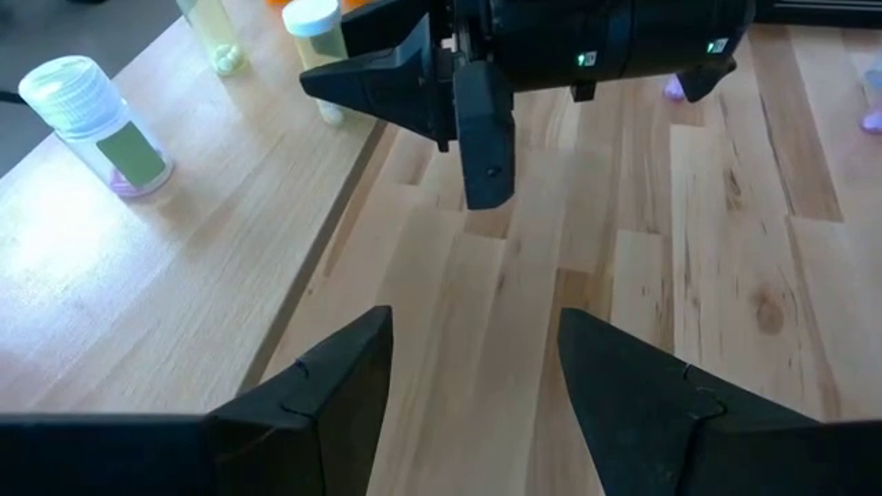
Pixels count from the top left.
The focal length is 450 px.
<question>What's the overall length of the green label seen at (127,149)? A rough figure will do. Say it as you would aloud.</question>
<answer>Three centimetres.</answer>
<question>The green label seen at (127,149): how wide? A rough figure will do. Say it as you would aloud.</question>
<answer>Two centimetres.</answer>
